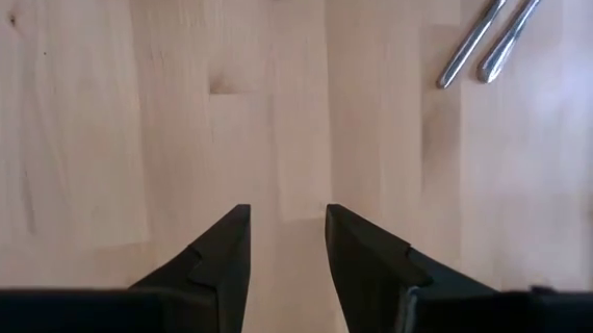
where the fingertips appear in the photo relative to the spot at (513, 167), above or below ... below
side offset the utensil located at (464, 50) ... right 17.7 cm
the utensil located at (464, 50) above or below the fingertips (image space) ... above
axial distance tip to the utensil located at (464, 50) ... 22.8 cm
